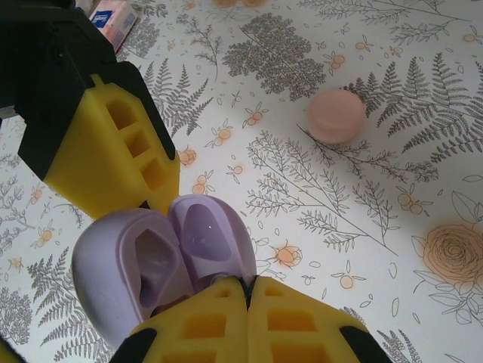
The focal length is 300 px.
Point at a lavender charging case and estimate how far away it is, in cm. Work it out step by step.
Location: (141, 261)
Edges: (79, 297), (240, 219)
Apparent span = √((240 − 79)² + (297 − 219)²) = 179 px
Real span ≈ 5.0 cm
Distance from the camera = focal length × real span ÷ apparent span = 300 × 5.0 ÷ 179 = 8.4 cm
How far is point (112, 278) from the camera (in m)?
0.073
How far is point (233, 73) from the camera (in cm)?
32.0
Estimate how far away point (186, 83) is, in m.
0.335
